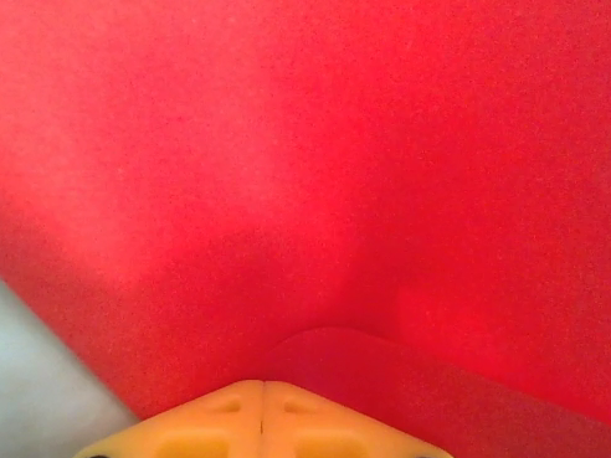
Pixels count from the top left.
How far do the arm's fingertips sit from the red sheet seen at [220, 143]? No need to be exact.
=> Roughly 2 inches.
